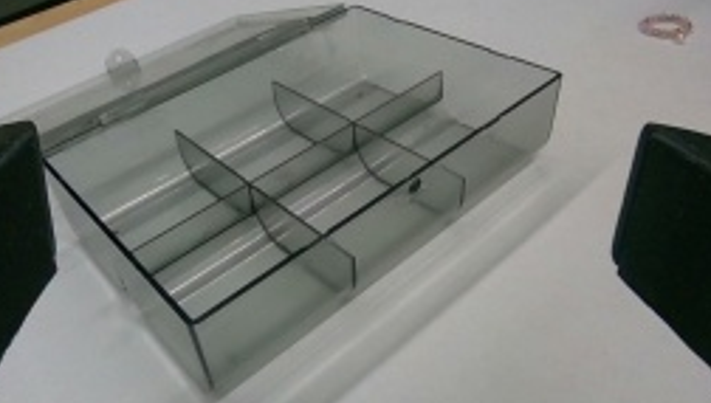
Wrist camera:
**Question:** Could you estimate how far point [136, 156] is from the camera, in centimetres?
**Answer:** approx. 27.3 cm

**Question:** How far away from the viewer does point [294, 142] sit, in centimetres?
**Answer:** approx. 30.9 cm

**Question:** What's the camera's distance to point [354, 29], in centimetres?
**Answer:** approx. 33.1 cm

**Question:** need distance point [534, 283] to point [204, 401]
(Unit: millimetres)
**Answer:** approx. 126 mm

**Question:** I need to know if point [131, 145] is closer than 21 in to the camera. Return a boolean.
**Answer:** true

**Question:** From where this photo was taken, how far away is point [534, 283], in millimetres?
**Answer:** approx. 235 mm

